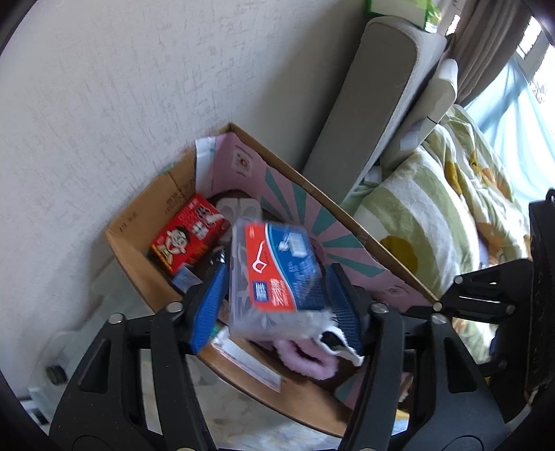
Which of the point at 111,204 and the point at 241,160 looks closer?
the point at 111,204

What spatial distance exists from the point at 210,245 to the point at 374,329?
0.198 meters

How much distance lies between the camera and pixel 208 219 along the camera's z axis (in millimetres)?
227

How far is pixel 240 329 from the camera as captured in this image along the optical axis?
100mm

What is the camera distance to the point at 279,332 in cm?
10.2

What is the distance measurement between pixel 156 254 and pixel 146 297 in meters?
0.087

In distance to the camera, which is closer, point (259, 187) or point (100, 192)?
point (100, 192)

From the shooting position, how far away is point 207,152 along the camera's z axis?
20.7 centimetres

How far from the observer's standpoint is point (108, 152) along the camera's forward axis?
0.390 feet

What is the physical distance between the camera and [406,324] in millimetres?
65

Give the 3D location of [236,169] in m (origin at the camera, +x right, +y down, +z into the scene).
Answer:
(-0.046, -0.059, 0.235)

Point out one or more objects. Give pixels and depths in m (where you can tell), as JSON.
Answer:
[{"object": "striped quilt", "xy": [433, 208]}, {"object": "clear floss-pick box", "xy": [277, 277]}, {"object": "red snack packet", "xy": [186, 239], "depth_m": 0.218}]

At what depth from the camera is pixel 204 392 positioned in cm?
16.1

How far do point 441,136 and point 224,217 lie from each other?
2.258 ft

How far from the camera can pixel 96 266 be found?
181 millimetres

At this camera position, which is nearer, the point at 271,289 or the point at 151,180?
the point at 271,289

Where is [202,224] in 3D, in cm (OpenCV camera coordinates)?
(-8.3, 0.3, 22.5)

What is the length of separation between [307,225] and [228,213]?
0.295 feet
